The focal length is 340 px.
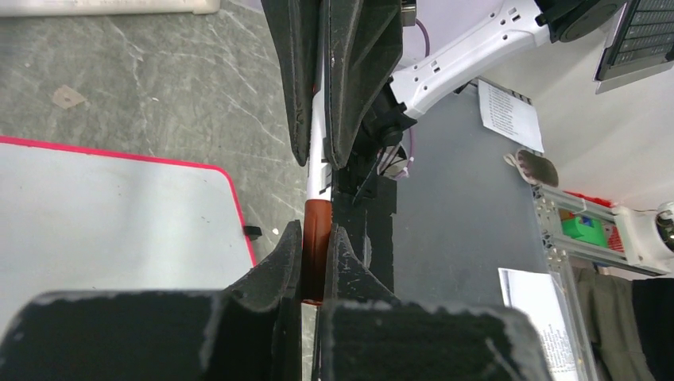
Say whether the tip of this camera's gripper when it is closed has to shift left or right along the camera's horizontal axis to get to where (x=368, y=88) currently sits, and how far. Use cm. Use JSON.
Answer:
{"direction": "right", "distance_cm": 2.1}

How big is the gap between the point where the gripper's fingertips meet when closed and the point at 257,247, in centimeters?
35.4

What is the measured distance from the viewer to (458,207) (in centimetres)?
67.5

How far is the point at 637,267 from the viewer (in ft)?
2.664

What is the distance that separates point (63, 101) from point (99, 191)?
0.230 m

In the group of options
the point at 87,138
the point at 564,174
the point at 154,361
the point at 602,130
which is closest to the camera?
the point at 154,361

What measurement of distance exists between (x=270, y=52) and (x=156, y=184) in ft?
1.217

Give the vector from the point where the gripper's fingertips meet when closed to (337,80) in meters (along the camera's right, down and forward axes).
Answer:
(0.007, -0.061, -0.018)

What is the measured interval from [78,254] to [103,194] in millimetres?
61

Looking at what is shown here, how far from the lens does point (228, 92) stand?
561 millimetres

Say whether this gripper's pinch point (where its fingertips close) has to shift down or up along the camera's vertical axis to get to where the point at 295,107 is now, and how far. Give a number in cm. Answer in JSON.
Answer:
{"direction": "up", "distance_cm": 5.2}

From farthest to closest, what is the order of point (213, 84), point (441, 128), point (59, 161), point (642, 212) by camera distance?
point (642, 212), point (441, 128), point (213, 84), point (59, 161)

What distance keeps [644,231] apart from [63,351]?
112.6 centimetres

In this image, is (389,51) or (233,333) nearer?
(233,333)

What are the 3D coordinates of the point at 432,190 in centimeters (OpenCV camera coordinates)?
(18.7, -0.3, 66.4)

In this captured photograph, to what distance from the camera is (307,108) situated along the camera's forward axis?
0.140 meters

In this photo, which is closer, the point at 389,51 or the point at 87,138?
the point at 389,51

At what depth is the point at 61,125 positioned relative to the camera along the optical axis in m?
0.437

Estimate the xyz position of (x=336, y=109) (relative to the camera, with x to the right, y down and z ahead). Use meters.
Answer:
(0.000, -0.032, 0.133)

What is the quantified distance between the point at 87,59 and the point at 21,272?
1.211 feet

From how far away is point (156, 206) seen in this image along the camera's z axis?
35.7cm

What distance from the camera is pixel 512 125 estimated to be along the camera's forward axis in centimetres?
86.3

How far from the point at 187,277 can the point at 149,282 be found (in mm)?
42

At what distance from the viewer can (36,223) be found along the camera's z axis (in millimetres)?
262

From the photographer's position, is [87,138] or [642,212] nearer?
[87,138]

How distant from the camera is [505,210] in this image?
732 millimetres

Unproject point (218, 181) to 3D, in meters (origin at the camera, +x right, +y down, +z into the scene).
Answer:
(-0.154, -0.015, 0.451)
